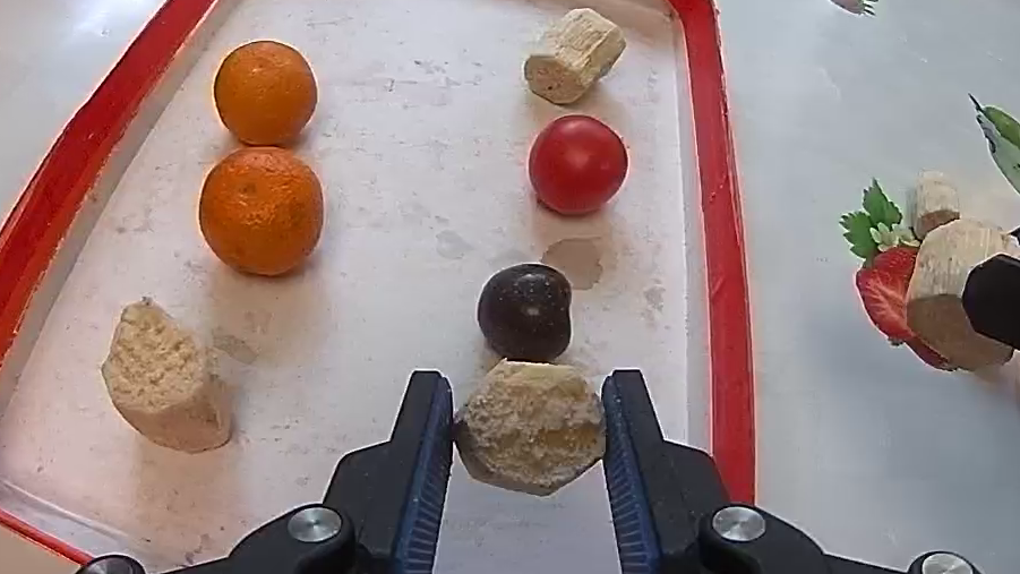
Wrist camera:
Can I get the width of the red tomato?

~3.3 centimeters

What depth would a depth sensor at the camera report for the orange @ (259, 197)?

~17.7 centimeters

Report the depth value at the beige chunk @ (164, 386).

~13.8 centimeters

